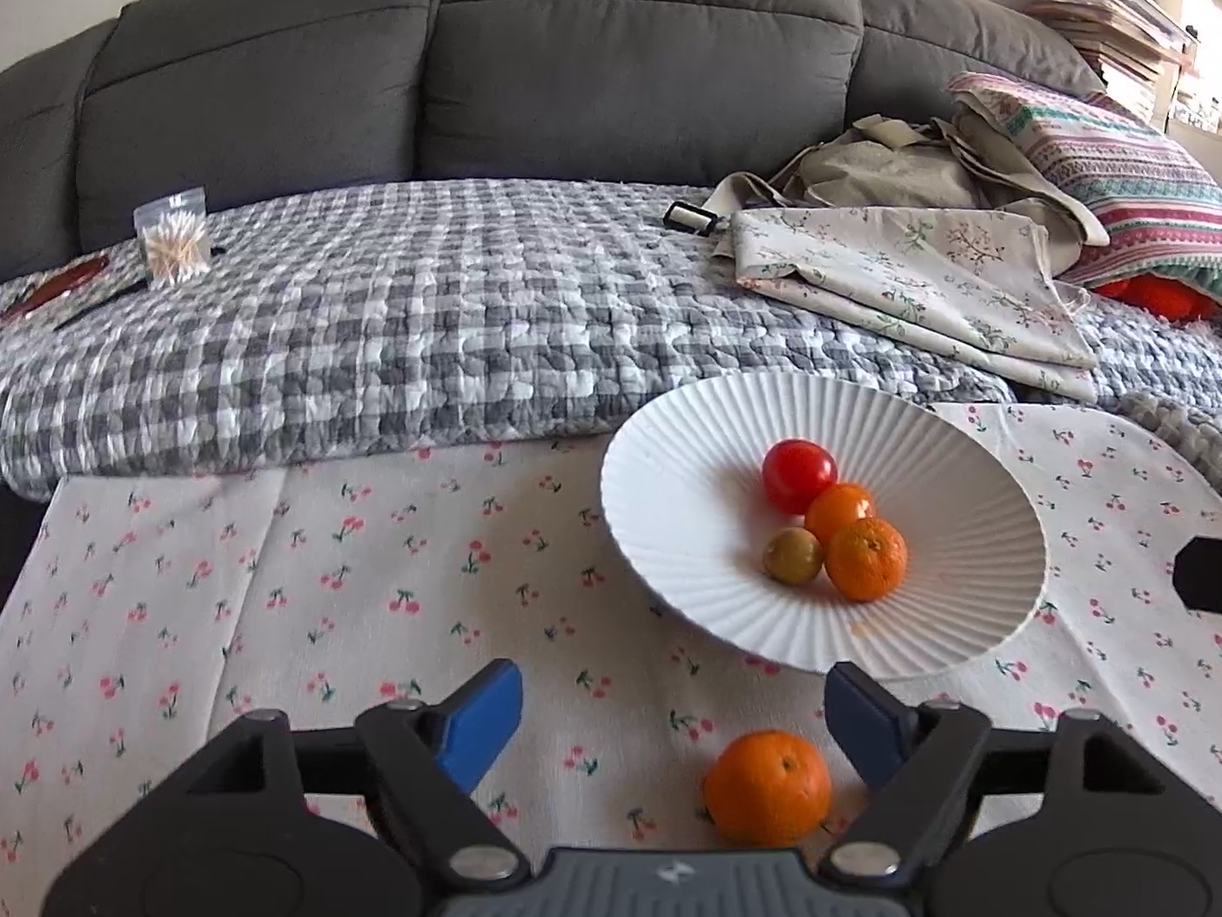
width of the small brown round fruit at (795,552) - 2.7 cm
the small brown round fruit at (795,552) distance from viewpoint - 28.7 cm
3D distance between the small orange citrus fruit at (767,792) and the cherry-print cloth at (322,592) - 22.1 cm
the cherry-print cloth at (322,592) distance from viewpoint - 27.7 cm
